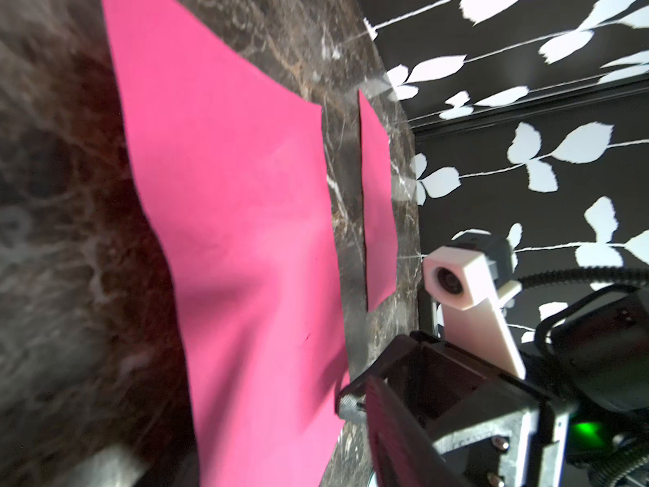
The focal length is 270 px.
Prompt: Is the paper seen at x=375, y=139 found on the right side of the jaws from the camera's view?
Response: yep

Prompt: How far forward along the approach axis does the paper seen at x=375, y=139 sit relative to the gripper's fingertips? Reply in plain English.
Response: Along the gripper's pointing direction, the paper seen at x=375, y=139 lies ahead of the fingertips by 279 mm.

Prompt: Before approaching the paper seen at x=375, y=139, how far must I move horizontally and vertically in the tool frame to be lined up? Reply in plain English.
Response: The sideways and vertical offset from the gripper's axis to the paper seen at x=375, y=139 is 98 mm to the right and 38 mm up.

